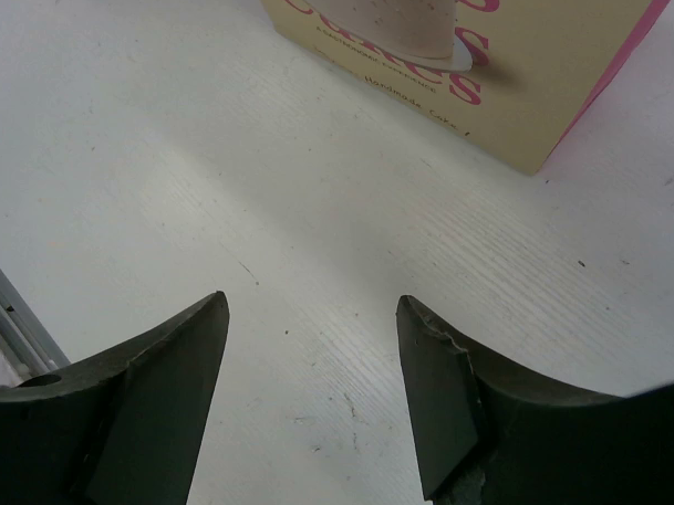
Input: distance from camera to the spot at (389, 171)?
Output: 28.2 cm
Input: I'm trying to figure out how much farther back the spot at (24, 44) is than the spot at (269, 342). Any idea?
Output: 8.6 cm
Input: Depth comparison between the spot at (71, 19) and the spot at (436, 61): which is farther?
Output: The spot at (71, 19)
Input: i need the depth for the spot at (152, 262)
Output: 32.5 cm
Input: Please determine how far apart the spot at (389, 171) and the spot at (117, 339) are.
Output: 23.9 cm
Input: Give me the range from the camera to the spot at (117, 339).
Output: 32.7 cm
